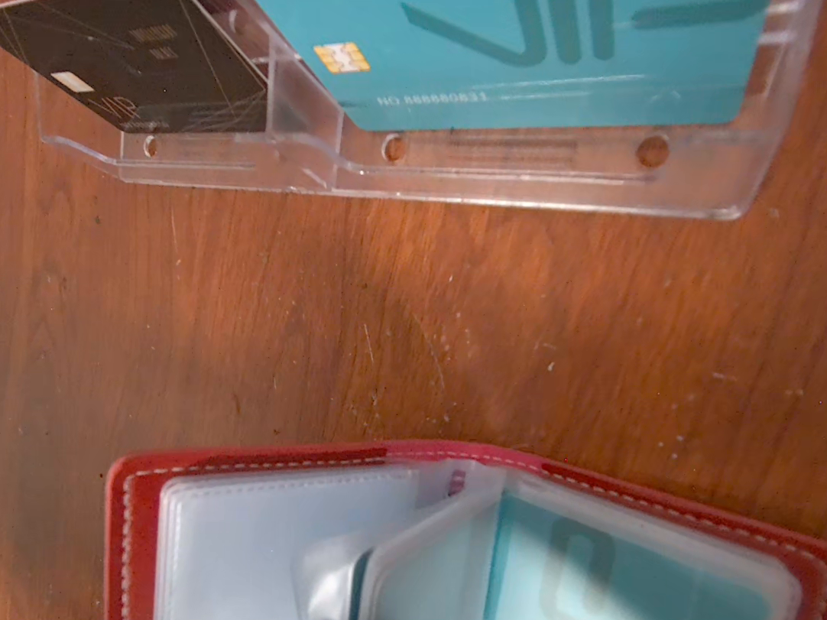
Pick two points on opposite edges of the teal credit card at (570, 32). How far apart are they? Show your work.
Actual size: about 8.5 cm
Opposite edges: (281, 32), (760, 32)
Apparent size = 760 - 281 = 479 px
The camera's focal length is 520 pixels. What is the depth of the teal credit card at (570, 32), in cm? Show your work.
Depth = focal length * actual size / apparent size = 520 * 8.5 / 479 = 9.2 cm
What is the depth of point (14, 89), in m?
0.231
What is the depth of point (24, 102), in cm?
22.8
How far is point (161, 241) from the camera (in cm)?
19.0
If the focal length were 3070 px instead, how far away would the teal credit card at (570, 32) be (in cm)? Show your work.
Depth = focal length * actual size / apparent size = 3070 * 8.5 / 479 = 54.5 cm
